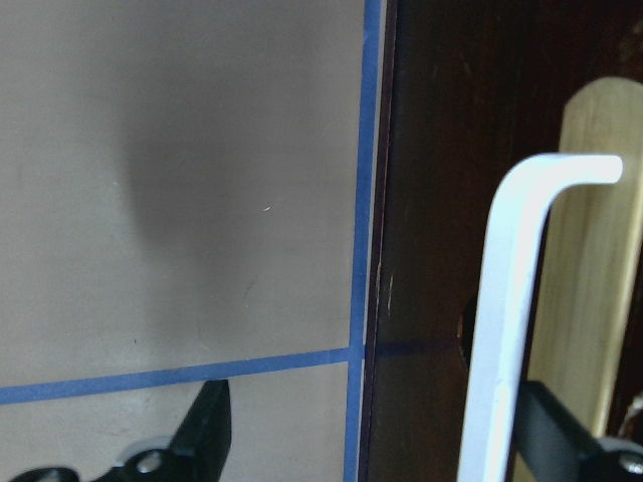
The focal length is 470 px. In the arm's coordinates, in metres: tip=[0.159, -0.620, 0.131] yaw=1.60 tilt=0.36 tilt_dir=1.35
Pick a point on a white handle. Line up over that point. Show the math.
White handle: pixel (507, 301)
Going straight down, the gripper lands at: (276, 246)
Gap right in the image ≈ 0.029 m
Gap up in the image ≈ 0.028 m, ignoring height (the point only appears below the landing spot because of the viewpoint)
Image right, in the arm's axes = (cos(yaw), sin(yaw)) = (cos(1.60), sin(1.60)) = (-0.029, 1.000)
Image up, in the arm's axes = (-sin(yaw), cos(yaw)) = (-1.000, -0.029)
Move = gap right × image right + gap up × image up = 0.029 × (-0.029, 1.000) + 0.028 × (-1.000, -0.029) = (-0.029, 0.028) m
New position = tip + move = (0.159, -0.620) + (-0.029, 0.028) = (0.130, -0.592) m
Distance to move = √((-0.029)² + 0.028²) = 0.040 m
Lined up before the move (within 0.02 m)? 0.040 ≥ 0.02, so no
